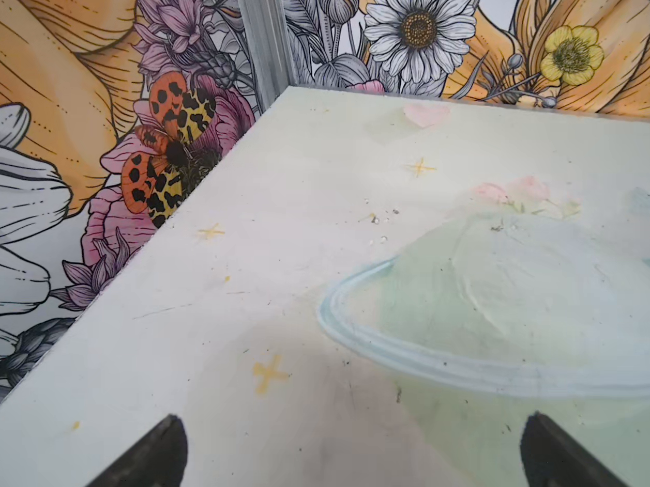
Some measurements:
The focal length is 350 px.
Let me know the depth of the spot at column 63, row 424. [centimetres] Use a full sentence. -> The spot at column 63, row 424 appears at a camera distance of 21.8 cm.
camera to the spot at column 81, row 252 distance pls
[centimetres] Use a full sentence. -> The estimated depth of the spot at column 81, row 252 from the camera is 31.1 cm.
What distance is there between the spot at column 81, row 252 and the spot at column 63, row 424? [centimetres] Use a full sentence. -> distance from the spot at column 81, row 252 to the spot at column 63, row 424 is roughly 14.1 cm
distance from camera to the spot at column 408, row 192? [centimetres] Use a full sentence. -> From the lens, the spot at column 408, row 192 is about 30.6 cm away.
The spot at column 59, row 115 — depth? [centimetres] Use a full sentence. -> In this image, the depth of the spot at column 59, row 115 is roughly 27.7 cm.
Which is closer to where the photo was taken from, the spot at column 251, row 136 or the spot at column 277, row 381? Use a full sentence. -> Between the spot at column 251, row 136 and the spot at column 277, row 381, the one that comes first in depth is the spot at column 277, row 381.
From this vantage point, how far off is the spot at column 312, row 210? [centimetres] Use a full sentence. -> From where the picture was taken, the spot at column 312, row 210 is about 30.7 cm away.
